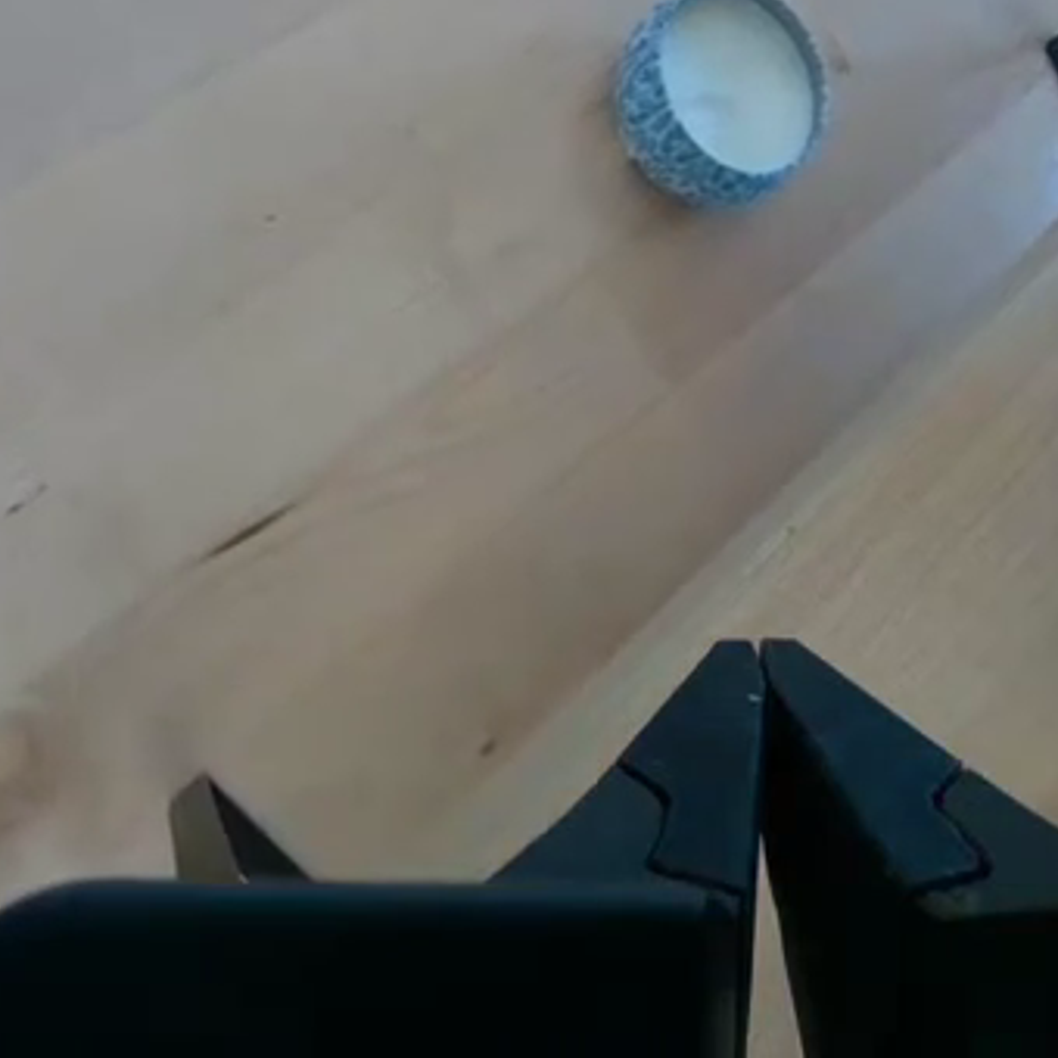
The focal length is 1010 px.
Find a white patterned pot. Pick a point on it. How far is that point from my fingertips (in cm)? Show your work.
Where the fingertips would meet: at (750, 684), depth: about 11.0 cm
White patterned pot: at (720, 98), depth: about 29.4 cm
Ahead = object depth - fingertip depth = 29.4 - 11.0 = 18.4 cm
Right of the fingertips: about 0.8 cm
Down from the fingertips: about -13.9 cm
Total distance = sqrt(ahead^2 + right^2 + down^2) = sqrt(18.4^2 + 0.8^2 + (-13.9)^2) = 23.1 cm
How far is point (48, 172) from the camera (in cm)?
24.2
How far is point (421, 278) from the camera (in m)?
0.283
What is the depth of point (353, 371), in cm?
27.4
